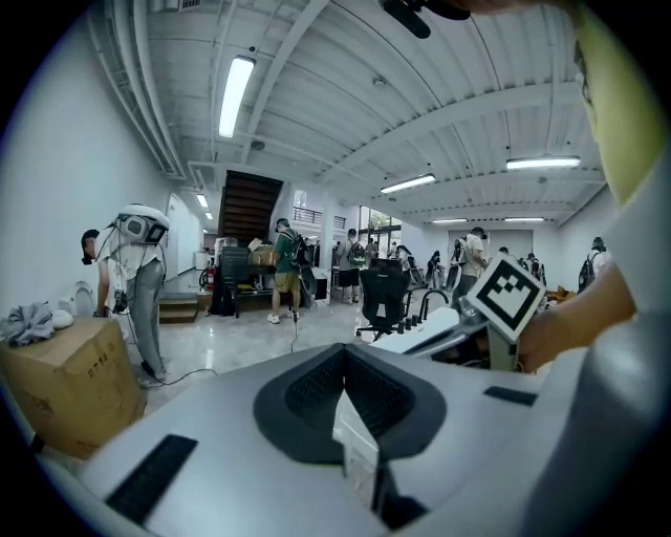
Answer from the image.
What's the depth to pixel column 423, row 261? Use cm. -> It's 464 cm away.
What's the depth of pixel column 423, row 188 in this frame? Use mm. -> Somewhere near 3344 mm.
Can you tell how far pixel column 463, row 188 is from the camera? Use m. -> It's about 2.93 m away.
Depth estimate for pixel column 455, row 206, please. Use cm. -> Approximately 407 cm.
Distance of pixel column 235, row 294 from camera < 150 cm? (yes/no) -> no
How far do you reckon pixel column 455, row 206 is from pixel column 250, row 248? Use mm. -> roughly 5699 mm
